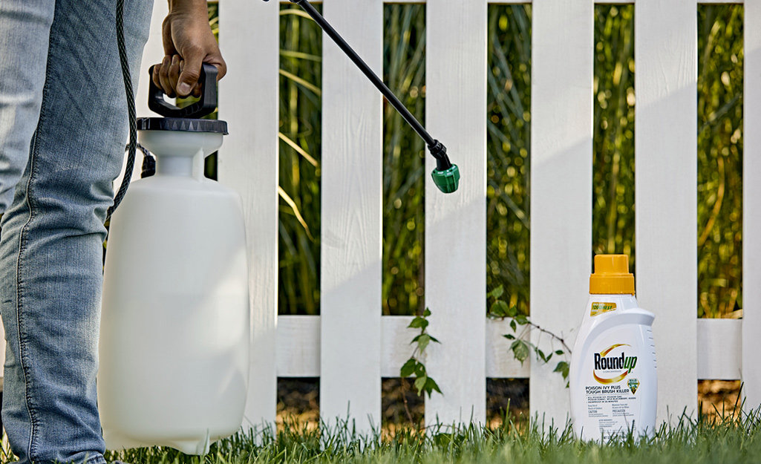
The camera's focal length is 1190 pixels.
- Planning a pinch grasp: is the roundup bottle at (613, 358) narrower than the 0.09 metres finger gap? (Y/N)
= N.
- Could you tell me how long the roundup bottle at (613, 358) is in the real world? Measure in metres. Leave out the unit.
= 0.25
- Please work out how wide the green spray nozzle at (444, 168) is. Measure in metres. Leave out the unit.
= 0.04
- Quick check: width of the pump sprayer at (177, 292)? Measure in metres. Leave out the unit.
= 0.19
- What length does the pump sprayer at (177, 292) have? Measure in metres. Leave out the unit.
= 0.50
